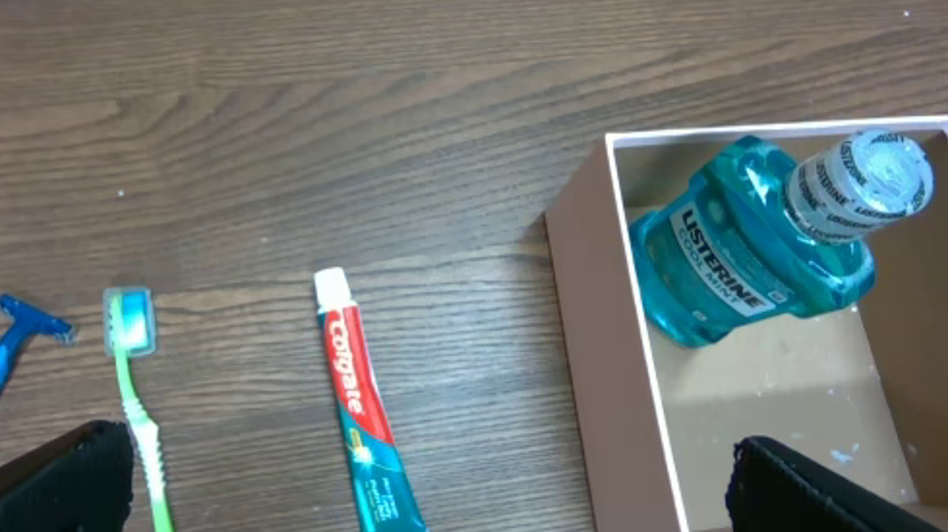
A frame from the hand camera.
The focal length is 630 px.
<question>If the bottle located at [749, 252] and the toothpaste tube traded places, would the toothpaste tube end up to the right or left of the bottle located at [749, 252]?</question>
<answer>right</answer>
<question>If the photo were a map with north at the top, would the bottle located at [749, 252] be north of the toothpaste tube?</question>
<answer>yes</answer>
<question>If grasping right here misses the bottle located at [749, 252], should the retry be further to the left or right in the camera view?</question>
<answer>right</answer>
